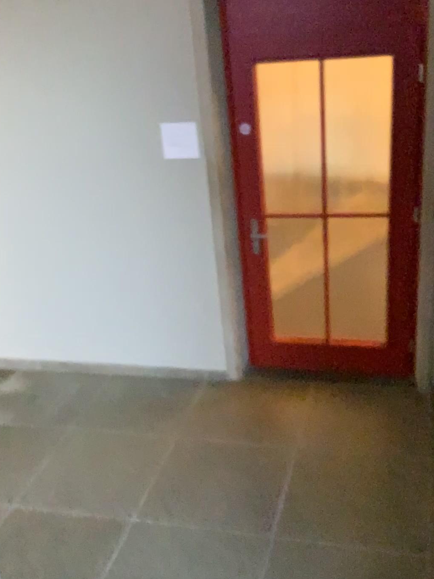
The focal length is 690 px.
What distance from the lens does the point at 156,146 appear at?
403 cm

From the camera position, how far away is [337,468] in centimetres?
369

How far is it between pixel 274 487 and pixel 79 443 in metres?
1.26

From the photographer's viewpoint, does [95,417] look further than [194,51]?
Yes

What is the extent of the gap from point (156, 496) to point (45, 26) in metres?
2.66

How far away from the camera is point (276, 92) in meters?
3.84

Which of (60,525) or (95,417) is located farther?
(95,417)

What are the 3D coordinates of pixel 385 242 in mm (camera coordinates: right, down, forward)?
(993, -278, 4026)

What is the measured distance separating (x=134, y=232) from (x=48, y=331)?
106 centimetres

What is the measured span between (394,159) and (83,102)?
5.97 feet

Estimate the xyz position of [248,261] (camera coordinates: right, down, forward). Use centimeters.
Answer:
(20, -18, 433)

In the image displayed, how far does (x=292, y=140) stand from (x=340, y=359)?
1.46m

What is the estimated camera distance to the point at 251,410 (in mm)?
4277

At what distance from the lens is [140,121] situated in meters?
3.99

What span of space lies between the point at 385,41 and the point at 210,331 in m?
2.02

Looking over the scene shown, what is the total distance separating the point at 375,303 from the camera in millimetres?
4206

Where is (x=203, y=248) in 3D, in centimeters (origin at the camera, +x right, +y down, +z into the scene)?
(-8, -25, 422)

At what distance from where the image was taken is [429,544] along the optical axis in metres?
3.14

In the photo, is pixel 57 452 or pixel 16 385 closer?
pixel 57 452

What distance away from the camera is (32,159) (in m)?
4.30

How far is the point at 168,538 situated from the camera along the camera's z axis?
3.36 meters

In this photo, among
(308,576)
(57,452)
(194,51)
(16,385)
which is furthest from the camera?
(16,385)

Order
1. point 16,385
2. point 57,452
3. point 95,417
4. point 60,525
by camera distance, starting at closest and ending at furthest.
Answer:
point 60,525, point 57,452, point 95,417, point 16,385
